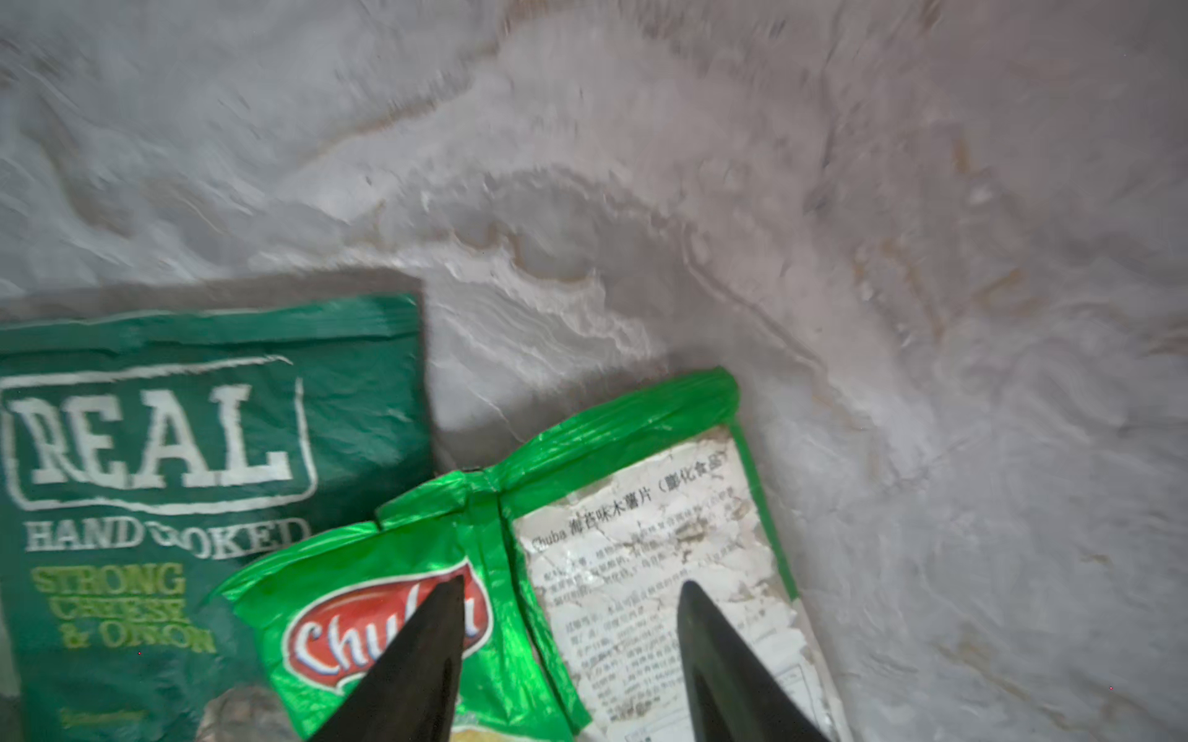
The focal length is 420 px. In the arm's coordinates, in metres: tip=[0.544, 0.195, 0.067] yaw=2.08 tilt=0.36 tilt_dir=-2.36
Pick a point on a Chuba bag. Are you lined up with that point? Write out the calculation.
Chuba bag: at (617, 534)
Going straight down, the gripper lands at: (583, 538)
Offset right in the picture: about 0.010 m
Offset up in the picture: about 0.001 m
Picture right, in the arm's axes = (cos(yaw), sin(yaw)) = (cos(2.08), sin(2.08)) = (-0.487, 0.873)
Picture up, in the arm's axes = (-sin(yaw), cos(yaw)) = (-0.873, -0.487)
Move = offset right * picture right + offset up * picture up = 0.010 * (-0.487, 0.873) + 0.001 * (-0.873, -0.487) = (-0.006, 0.008) m
Target = tip + move = (0.544, 0.195) + (-0.006, 0.008) = (0.538, 0.203) m
Length of the move = sqrt((-0.006)^2 + 0.008^2) = 0.010 m
Lined up (within 0.02 m)? 0.010 < 0.02, so yes
